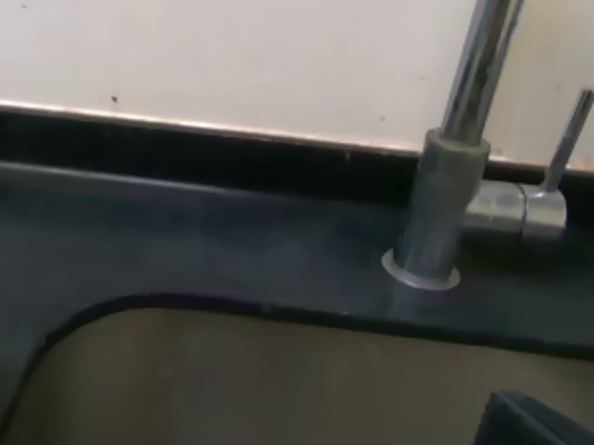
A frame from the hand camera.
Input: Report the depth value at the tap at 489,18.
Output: The camera is 0.368 metres from the tap at 489,18.
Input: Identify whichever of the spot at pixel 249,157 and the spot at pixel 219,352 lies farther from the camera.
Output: The spot at pixel 249,157 lies farther out.
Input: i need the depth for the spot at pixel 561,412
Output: Roughly 0.418 metres from the viewpoint.
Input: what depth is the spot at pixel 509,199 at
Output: Depth: 0.419 metres.
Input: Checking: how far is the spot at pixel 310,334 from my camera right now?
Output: 0.391 metres or so.
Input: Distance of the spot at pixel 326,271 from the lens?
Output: About 0.429 metres.
